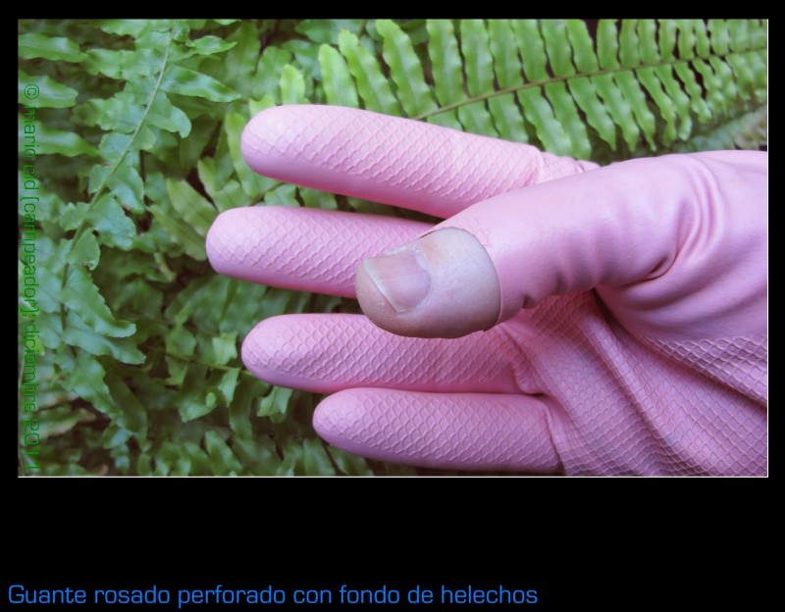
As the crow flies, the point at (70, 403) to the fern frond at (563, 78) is 19 centimeters.
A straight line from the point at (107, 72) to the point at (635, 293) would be 16 centimeters long.
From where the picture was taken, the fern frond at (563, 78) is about 28 centimeters away.
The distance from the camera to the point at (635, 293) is 23 centimeters.
